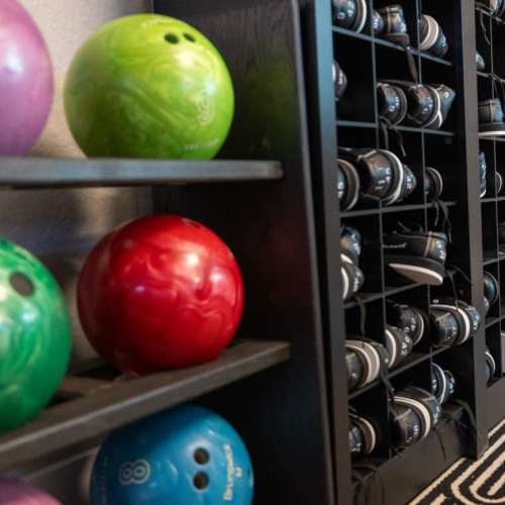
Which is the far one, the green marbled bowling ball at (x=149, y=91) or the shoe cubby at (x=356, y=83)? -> the shoe cubby
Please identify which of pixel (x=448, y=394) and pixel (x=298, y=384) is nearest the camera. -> pixel (x=298, y=384)
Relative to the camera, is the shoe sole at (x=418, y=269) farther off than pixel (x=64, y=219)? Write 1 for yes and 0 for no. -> 1
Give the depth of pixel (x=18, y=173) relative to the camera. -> 1.27 meters
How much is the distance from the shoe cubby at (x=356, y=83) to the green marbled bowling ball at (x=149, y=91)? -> 0.57 meters
